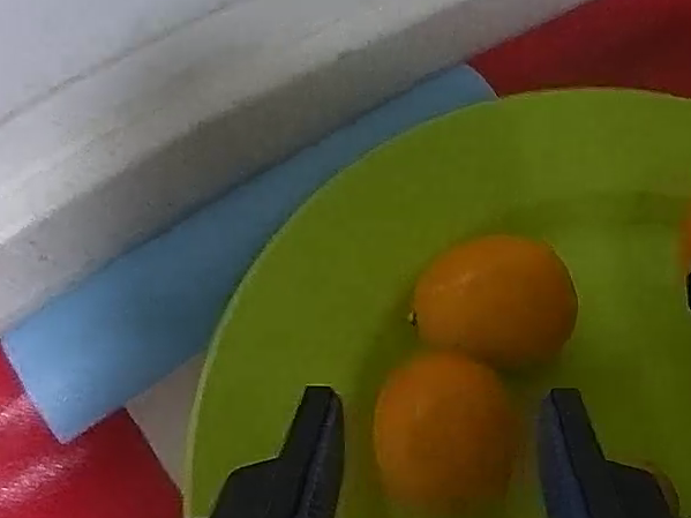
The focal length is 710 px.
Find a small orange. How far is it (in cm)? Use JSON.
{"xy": [447, 427], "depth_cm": 13.6}
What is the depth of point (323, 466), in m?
0.095
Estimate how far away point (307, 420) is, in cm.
10.3
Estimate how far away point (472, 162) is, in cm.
19.4
